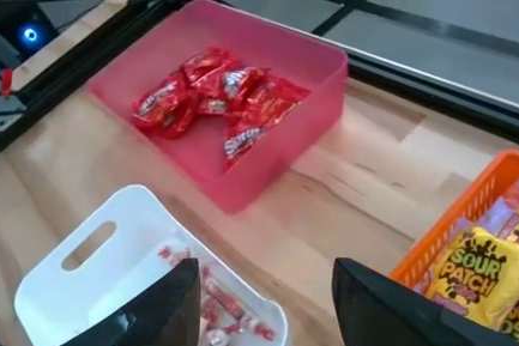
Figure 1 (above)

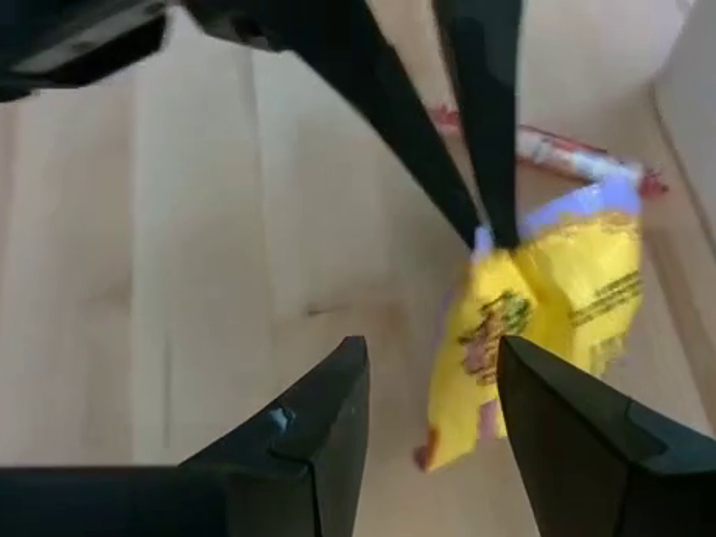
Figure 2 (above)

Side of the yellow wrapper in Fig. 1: right.
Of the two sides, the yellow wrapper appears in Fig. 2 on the right.
